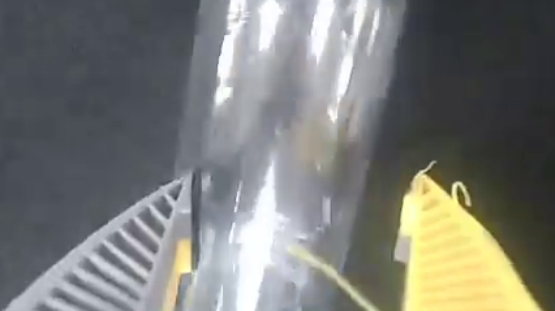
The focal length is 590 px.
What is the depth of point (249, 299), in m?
0.13
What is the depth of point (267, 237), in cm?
12.9
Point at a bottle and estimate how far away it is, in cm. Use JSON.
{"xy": [302, 7], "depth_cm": 11.6}
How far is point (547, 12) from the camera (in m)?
0.15
